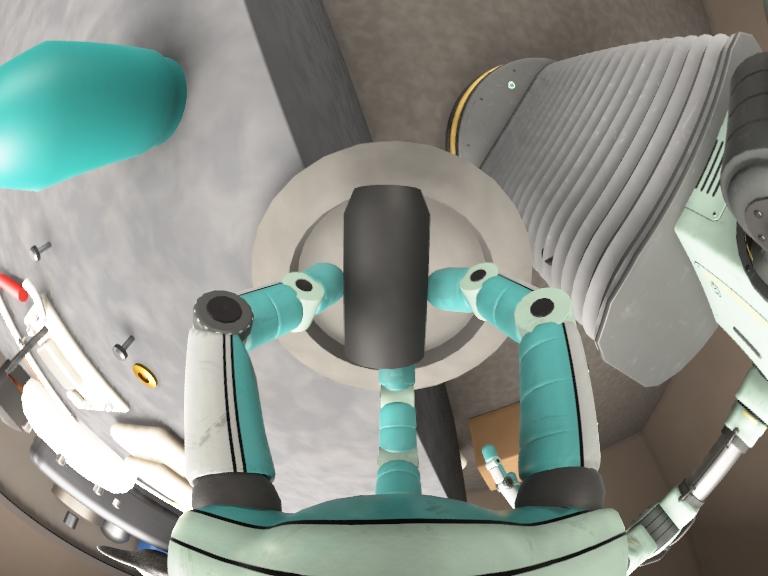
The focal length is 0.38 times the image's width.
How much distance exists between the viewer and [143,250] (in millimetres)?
209

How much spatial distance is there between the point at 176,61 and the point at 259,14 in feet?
0.23

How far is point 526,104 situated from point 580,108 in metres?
0.24

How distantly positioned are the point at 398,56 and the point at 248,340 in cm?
98.9

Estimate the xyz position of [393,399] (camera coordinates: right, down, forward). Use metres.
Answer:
(0.005, 0.053, 0.133)

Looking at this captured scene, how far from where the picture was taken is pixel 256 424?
5.5 centimetres

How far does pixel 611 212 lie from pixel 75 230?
0.60 metres

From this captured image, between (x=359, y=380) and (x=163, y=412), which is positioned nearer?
(x=359, y=380)

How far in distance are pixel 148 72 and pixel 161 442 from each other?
0.52 m

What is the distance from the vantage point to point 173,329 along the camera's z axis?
25.6cm

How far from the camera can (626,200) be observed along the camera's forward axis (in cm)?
23.2

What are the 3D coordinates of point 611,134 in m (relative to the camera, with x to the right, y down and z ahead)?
(0.304, -0.205, 0.269)

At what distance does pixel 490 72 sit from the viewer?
21.75 inches

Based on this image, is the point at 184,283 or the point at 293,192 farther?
the point at 184,283

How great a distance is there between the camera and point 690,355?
0.27 meters

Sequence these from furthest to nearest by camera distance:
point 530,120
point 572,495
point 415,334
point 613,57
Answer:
point 530,120 > point 613,57 > point 415,334 > point 572,495

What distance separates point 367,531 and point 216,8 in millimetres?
264

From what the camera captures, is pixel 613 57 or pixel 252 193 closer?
pixel 252 193

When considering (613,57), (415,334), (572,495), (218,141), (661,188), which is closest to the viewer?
(572,495)

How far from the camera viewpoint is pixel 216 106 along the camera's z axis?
15.3cm

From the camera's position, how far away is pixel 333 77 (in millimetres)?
407

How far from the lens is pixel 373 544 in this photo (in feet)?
0.06

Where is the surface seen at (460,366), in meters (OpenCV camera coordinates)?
(0.065, 0.067, 0.238)
